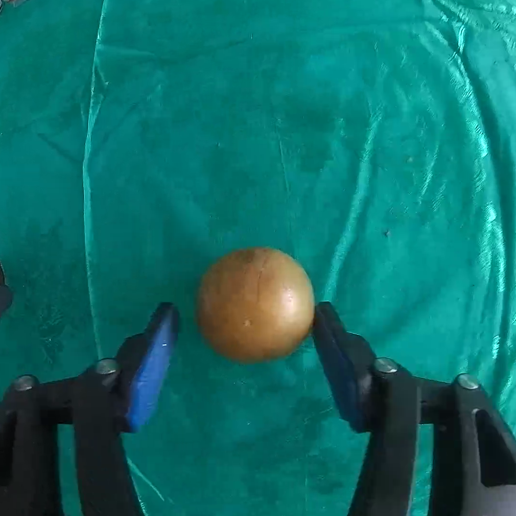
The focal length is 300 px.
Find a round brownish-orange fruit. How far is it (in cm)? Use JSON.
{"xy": [256, 296], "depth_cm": 9.9}
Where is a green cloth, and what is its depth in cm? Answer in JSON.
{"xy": [352, 92], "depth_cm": 13.5}
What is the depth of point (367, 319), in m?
0.13
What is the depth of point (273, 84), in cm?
14.3
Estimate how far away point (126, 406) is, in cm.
6.3
